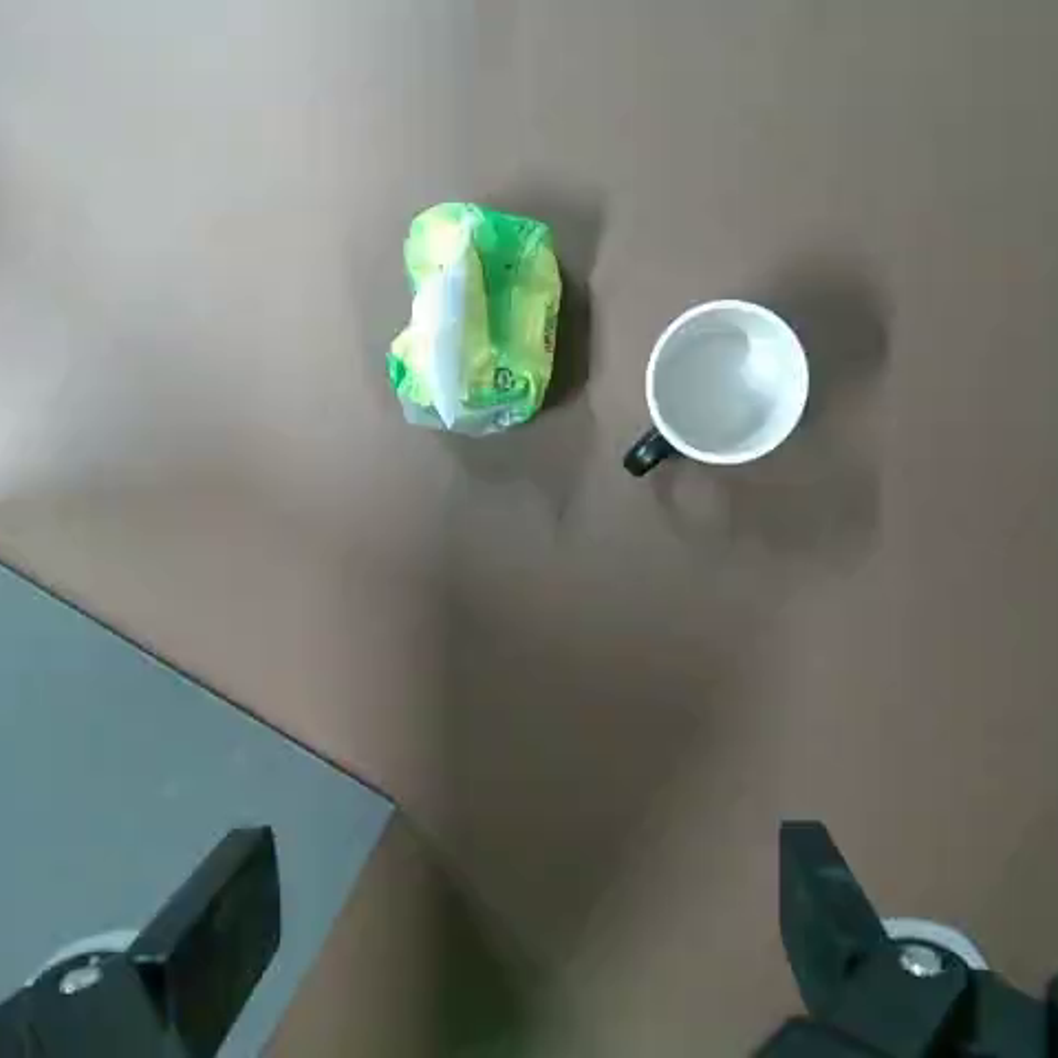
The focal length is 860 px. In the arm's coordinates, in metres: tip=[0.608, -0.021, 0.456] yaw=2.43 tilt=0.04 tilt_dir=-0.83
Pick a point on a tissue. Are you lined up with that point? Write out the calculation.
Tissue: at (472, 318)
Going straight down, the gripper lands at: (597, 540)
Gap right in the image ≈ -0.073 m
Gap up in the image ≈ 0.143 m
Image right, in the arm's axes = (cos(yaw), sin(yaw)) = (cos(2.43), sin(2.43)) = (-0.757, 0.653)
Image up, in the arm's axes = (-sin(yaw), cos(yaw)) = (-0.653, -0.757)
Move = gap right * image right + gap up * image up = -0.073 * (-0.757, 0.653) + 0.143 * (-0.653, -0.757) = (-0.038, -0.156) m
Target = tip + move = (0.608, -0.021) + (-0.038, -0.156) = (0.570, -0.177) m
Distance to move = sqrt((-0.038)^2 + (-0.156)^2) = 0.161 m
Lined up (within 0.02 m)? 0.161 >= 0.02, so no
